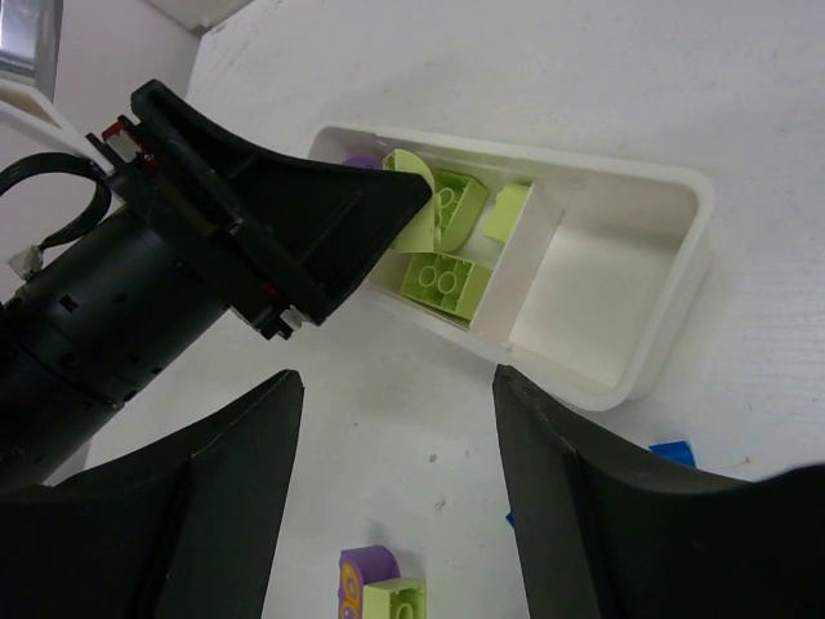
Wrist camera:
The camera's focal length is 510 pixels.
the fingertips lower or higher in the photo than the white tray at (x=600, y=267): lower
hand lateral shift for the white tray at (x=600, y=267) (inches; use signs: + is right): 4
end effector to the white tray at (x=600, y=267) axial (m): 0.10
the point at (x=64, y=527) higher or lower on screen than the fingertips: lower
